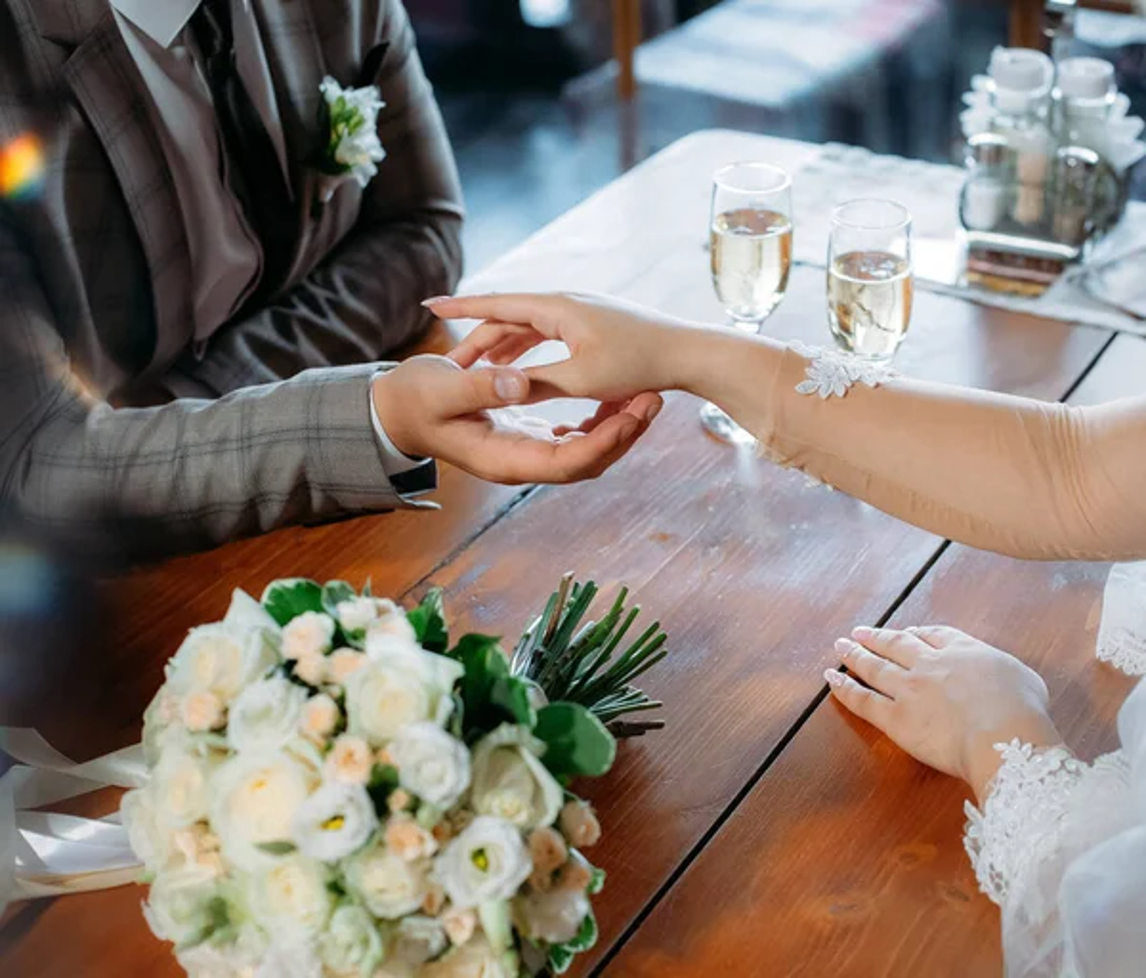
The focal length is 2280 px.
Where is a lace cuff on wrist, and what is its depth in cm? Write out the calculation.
Pixel: (1020, 814)
Opposite edges: (982, 891), (1053, 747)
Size in pixels = sqrt((1053 - 982)**2 + (891 - 747)**2) = 161 px
Actual size ~ 8.4 cm
Distance = focal length * actual size / size in pixels = 2280 * 8.4 / 161 = 119.0 cm
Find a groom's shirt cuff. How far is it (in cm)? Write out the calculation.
Pixel: (402, 463)
Opposite edges: (371, 382), (423, 493)
Size in pixels = sqrt((423 - 371)**2 + (493 - 382)**2) = 123 px
Actual size ~ 7.7 cm
Distance = focal length * actual size / size in pixels = 2280 * 7.7 / 123 = 142.7 cm
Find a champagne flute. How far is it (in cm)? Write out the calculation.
Pixel: (747, 258)
Opposite edges: (730, 444), (759, 163)
Size in pixels = sqrt((759 - 730)**2 + (444 - 163)**2) = 282 px
Actual size ~ 19.3 cm
Distance = focal length * actual size / size in pixels = 2280 * 19.3 / 282 = 156.0 cm
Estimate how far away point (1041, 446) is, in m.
1.358
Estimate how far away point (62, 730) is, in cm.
131.1
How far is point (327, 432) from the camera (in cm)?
142.0
